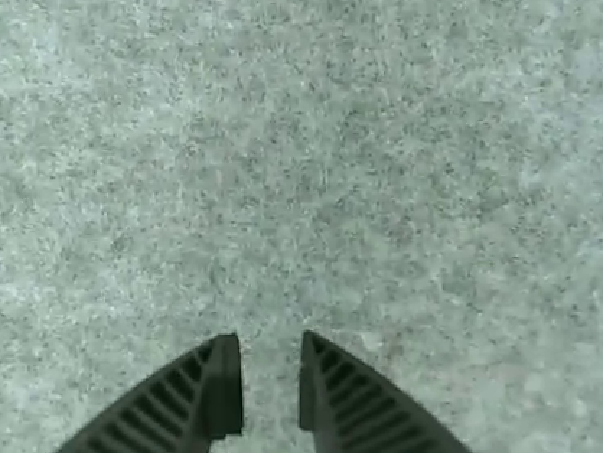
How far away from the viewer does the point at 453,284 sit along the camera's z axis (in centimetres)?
20.3

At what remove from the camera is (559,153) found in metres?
0.211

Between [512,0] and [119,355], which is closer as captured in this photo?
[119,355]

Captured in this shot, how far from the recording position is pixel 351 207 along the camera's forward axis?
0.200 metres

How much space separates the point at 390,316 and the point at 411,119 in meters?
0.062

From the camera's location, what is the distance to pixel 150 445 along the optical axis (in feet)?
0.315

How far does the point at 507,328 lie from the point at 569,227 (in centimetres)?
3.8

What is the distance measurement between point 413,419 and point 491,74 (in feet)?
0.459

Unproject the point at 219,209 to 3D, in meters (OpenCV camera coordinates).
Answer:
(-0.024, -0.005, 0.194)

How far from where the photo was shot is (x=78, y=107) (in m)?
0.191

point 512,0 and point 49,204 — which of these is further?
point 512,0

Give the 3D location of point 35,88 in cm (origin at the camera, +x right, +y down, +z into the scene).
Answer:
(-7.8, -4.0, 19.0)

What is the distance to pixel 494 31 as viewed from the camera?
0.211 meters

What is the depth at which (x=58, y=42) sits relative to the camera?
192 millimetres

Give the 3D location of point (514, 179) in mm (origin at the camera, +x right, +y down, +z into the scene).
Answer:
(67, -15, 208)

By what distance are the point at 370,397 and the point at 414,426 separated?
1.1 centimetres

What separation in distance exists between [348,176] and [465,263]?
45 mm

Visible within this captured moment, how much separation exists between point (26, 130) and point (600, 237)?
7.05 inches

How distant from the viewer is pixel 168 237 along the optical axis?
192mm

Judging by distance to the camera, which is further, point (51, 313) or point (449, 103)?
point (449, 103)

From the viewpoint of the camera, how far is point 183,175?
0.635 ft
